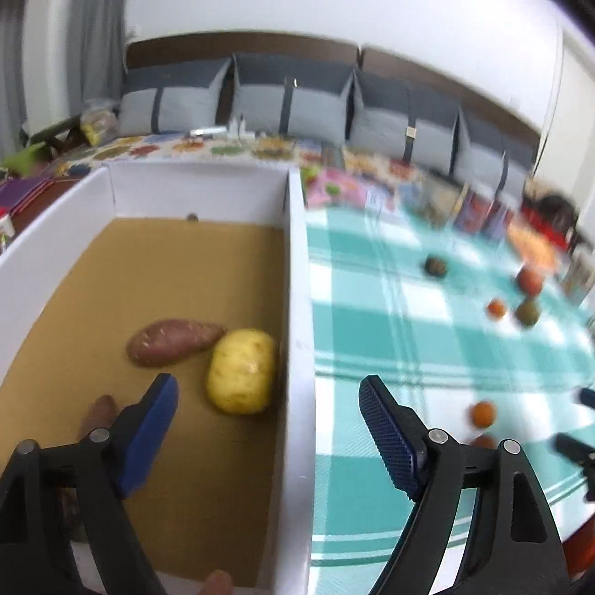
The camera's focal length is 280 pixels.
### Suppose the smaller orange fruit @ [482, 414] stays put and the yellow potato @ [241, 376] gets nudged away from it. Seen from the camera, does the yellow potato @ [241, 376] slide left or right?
left

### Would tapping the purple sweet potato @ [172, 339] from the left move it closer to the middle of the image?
yes

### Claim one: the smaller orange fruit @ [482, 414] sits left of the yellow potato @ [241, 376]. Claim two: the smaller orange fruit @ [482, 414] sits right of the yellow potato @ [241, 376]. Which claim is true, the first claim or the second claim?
the second claim

